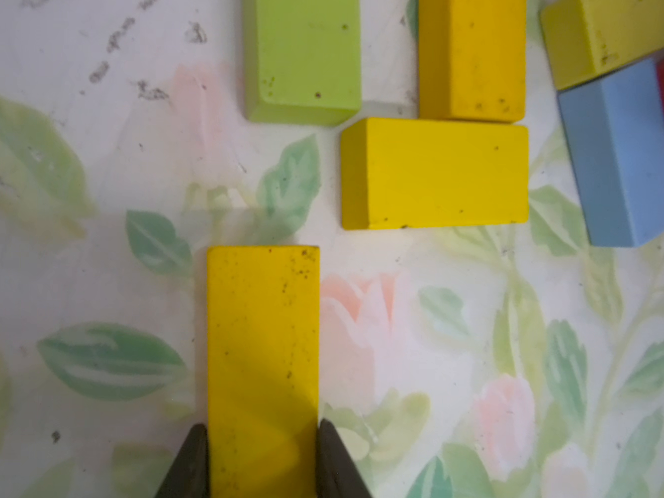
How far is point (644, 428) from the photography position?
185 millimetres

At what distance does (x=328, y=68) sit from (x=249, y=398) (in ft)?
0.273

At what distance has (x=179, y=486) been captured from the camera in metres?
0.064

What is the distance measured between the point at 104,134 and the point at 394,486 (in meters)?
0.142

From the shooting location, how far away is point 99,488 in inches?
3.14

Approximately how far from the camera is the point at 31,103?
0.070 metres

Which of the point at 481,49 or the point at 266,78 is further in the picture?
the point at 481,49

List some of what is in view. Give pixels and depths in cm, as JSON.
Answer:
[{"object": "yellow block", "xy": [263, 328], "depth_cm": 8.4}, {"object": "green block", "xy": [302, 43], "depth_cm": 8.8}]

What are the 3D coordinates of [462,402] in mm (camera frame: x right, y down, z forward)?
(46, 54, 136)

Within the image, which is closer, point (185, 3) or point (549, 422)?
point (185, 3)

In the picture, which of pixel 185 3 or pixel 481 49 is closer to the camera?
pixel 185 3

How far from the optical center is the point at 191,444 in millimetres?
77

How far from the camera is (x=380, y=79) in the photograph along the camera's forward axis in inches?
4.54

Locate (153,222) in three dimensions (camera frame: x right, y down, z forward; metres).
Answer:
(-0.049, -0.007, 0.085)

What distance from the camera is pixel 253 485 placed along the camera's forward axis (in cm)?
8.3

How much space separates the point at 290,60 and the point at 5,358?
0.102m

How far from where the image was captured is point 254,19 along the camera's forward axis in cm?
8.4

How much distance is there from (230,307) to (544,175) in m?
0.133
